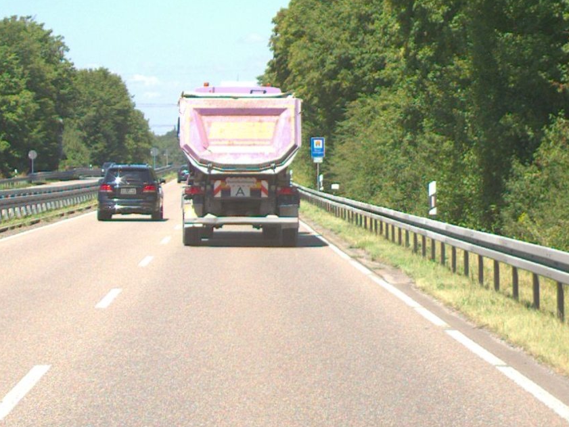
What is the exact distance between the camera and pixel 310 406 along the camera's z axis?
15.3 meters

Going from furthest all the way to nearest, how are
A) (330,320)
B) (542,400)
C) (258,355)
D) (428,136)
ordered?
(428,136) > (330,320) > (258,355) > (542,400)

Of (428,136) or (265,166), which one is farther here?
(428,136)

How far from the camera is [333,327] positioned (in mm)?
22978

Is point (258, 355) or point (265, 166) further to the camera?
point (265, 166)

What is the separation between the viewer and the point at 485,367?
18.5 metres

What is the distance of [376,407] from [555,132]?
109 feet

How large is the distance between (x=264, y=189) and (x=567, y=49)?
22.3 feet

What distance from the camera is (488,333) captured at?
2216 cm

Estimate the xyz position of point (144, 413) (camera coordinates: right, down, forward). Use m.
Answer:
(-0.90, 1.28, 14.91)

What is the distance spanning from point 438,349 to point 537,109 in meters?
29.8

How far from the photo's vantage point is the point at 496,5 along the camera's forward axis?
161 ft

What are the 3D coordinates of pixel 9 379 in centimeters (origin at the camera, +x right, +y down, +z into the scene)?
(-206, 123, 1734)

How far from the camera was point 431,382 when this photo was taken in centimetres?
1715

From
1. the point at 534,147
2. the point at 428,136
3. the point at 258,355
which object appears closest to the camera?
the point at 258,355

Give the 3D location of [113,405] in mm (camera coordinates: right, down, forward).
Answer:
(-1145, 1271, 15492)

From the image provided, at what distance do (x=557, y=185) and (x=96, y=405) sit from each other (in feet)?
105

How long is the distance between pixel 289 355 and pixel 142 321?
465cm

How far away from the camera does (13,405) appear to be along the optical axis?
15425 mm

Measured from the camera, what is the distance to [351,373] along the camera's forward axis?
17.9 m

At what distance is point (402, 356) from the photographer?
19.5 metres

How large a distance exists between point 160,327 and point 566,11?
25.7 meters

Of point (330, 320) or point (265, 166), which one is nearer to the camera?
point (330, 320)
